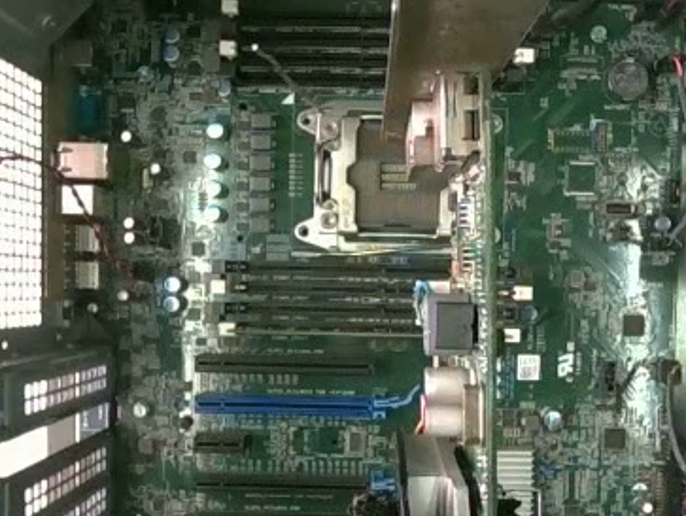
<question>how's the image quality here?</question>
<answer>A bit soft, with bright glare spots</answer>
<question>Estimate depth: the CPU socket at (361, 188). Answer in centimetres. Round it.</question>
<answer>38</answer>
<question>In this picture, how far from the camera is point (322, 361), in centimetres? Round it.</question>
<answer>38</answer>
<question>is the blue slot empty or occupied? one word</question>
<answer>Empty</answer>
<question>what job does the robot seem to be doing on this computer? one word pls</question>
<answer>Disassembly</answer>
